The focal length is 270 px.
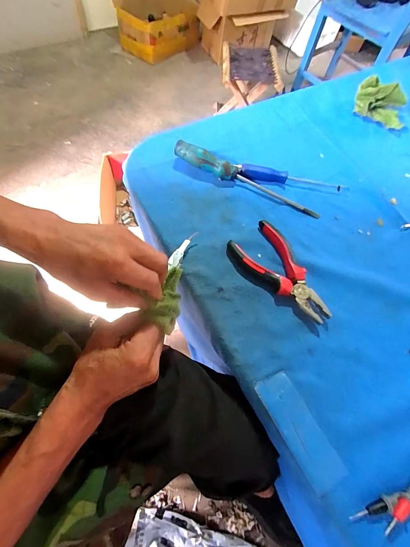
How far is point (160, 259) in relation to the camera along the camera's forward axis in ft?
0.96

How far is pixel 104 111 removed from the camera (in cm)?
147.5

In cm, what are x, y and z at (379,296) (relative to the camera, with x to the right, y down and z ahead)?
(23.8, 3.2, 38.3)

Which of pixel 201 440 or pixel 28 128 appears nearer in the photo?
pixel 201 440

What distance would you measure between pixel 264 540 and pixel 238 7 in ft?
7.90

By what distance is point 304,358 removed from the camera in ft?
1.09

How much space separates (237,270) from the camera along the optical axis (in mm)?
377

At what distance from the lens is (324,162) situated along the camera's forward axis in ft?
1.64

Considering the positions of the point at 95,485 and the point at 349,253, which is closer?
the point at 95,485

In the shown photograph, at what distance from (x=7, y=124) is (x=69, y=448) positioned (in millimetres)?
1754

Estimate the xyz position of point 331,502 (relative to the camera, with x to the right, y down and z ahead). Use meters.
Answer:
(0.123, 0.224, 0.269)

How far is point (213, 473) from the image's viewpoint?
32.2 centimetres

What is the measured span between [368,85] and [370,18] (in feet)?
3.80

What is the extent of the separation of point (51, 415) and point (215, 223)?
1.033ft

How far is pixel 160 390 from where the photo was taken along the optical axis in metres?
0.33

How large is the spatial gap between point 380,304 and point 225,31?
1996 millimetres

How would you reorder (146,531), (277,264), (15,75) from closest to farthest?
(277,264), (146,531), (15,75)

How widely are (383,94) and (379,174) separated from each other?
0.617 feet

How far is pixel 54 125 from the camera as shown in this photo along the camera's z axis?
1401 millimetres

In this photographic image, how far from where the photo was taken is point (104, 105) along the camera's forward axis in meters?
1.52

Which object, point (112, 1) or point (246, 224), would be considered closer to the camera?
point (246, 224)

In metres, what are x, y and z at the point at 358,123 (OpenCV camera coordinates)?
(0.302, -0.297, 0.557)

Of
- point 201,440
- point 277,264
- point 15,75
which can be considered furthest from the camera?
point 15,75
